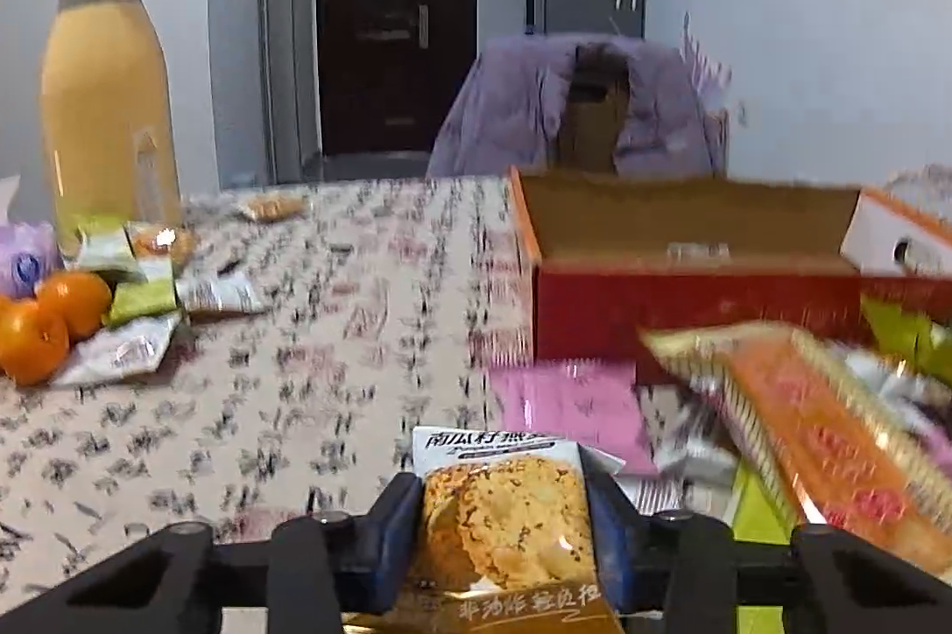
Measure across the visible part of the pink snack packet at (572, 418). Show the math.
True size ≈ 6.4 cm
Endpoints: (500, 418), (643, 418)
Size in pixels = 643 - 500 = 143 px
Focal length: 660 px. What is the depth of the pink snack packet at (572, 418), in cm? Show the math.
Distance from the camera = focal length * true size / size in pixels = 660 * 6.4 / 143 = 29.5 cm
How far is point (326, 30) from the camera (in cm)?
430.6
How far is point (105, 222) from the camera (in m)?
0.499
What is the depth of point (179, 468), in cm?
27.4
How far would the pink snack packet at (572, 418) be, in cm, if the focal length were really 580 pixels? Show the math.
Distance from the camera = focal length * true size / size in pixels = 580 * 6.4 / 143 = 26.0 cm
